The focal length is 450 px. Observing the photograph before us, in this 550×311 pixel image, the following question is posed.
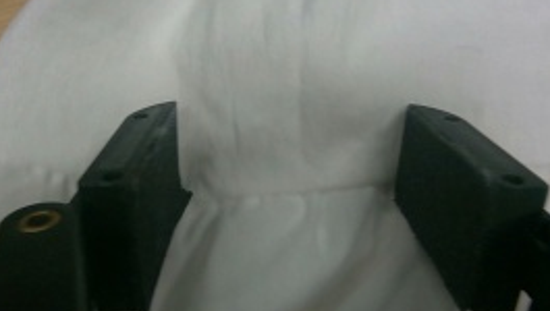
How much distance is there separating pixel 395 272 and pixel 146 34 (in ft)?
0.295

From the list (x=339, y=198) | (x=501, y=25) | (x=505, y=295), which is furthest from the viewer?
(x=501, y=25)

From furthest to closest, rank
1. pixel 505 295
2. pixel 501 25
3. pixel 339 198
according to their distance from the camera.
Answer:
pixel 501 25, pixel 339 198, pixel 505 295

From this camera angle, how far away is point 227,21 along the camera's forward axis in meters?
0.123

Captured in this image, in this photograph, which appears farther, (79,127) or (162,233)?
(79,127)

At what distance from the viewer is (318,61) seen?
116mm

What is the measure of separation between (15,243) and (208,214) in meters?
0.044

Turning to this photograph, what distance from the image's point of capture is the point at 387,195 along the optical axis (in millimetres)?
104

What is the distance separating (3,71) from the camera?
0.375ft

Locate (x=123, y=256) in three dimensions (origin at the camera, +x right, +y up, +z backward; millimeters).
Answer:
(-25, -16, -73)

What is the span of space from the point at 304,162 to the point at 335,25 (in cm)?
4.1

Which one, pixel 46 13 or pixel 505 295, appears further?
pixel 46 13

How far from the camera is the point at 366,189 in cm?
10.5

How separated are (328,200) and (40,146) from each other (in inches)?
2.75

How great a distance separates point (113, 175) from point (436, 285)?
0.066 m

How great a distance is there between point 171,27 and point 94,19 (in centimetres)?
2.3

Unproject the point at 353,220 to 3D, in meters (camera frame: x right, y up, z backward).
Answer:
(0.017, -0.014, -0.101)

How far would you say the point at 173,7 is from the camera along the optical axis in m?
0.130

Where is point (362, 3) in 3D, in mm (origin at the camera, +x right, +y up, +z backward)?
(25, 44, -128)

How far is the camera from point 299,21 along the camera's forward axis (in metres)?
0.122

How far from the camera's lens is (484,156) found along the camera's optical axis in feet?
0.263

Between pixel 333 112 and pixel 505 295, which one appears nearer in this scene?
pixel 505 295

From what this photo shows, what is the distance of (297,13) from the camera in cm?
12.4
